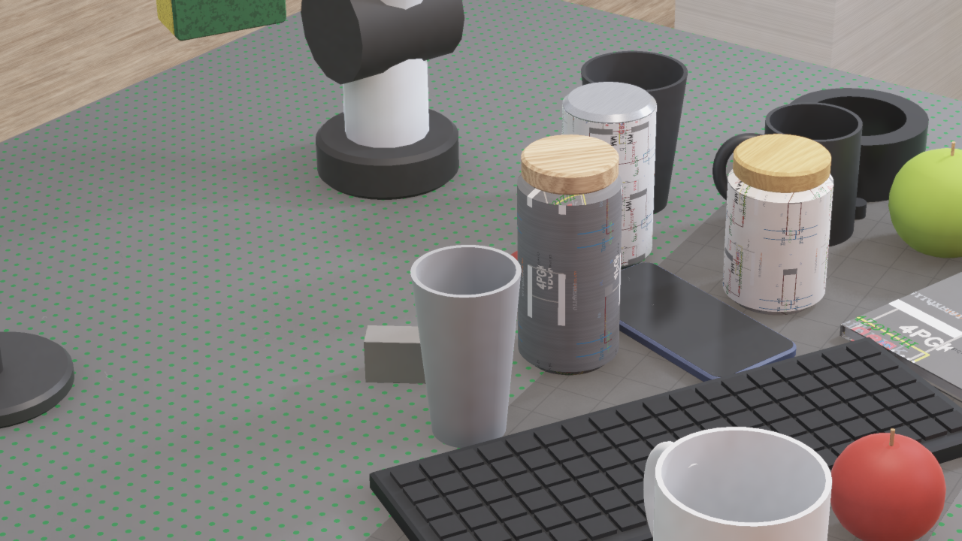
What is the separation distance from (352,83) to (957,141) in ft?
1.625

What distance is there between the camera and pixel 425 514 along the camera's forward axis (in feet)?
3.717

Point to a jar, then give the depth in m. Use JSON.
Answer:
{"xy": [569, 254], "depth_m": 1.248}

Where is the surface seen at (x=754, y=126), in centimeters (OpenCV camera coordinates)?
(22.6, -11.9, 164.0)

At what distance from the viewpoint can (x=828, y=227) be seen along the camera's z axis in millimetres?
1347

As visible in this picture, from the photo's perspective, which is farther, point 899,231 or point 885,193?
point 885,193

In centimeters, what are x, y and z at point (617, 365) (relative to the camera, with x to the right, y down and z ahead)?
(9.0, 6.3, 130.7)

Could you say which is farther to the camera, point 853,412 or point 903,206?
point 903,206

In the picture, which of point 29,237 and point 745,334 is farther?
point 29,237

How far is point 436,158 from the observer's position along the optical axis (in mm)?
1526

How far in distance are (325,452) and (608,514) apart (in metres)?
0.193

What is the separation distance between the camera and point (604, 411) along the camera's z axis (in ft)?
4.042

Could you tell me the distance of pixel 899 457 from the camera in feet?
3.617

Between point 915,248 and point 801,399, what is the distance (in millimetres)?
237

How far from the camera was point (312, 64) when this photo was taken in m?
1.771

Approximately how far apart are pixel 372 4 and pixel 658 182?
0.823 feet

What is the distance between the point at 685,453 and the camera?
1034mm

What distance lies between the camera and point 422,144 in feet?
5.035
